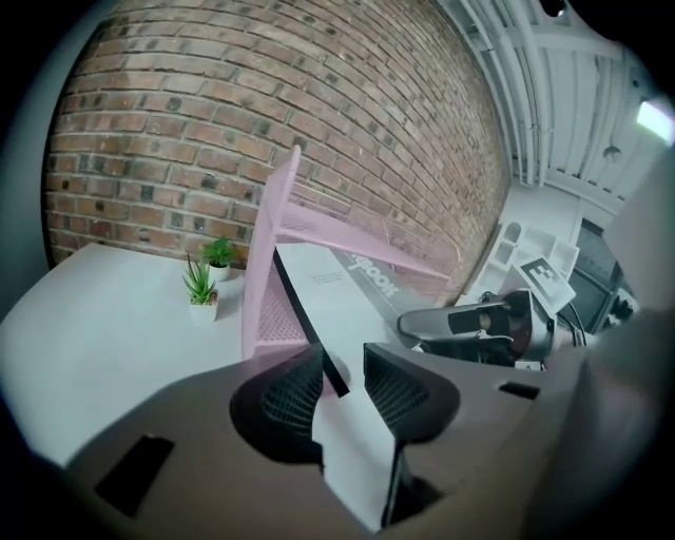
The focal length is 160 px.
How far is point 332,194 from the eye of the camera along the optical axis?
1.597ft

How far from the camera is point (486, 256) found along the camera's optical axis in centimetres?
161.9

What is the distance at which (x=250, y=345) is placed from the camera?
11.2cm

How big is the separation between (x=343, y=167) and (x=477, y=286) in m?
2.27

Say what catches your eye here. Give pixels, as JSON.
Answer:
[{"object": "notebook", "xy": [329, 284]}]

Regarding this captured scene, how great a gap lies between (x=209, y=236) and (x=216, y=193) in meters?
0.12

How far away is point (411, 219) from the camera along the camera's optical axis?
72.2cm

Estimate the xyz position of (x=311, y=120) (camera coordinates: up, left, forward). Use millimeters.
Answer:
(407, 78, 346)

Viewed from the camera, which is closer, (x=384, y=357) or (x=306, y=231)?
(x=384, y=357)

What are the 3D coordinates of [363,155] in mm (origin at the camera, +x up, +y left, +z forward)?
(373, -79, 465)

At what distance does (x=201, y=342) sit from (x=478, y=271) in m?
2.54

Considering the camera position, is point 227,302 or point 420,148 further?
point 420,148

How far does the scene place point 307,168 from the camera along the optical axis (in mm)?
411

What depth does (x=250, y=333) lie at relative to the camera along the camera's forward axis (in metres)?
0.10

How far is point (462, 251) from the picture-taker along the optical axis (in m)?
1.27

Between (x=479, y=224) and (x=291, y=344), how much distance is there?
1.86m

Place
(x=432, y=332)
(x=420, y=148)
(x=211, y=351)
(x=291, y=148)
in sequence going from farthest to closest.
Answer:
(x=420, y=148)
(x=291, y=148)
(x=211, y=351)
(x=432, y=332)

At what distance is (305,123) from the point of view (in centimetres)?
34.4
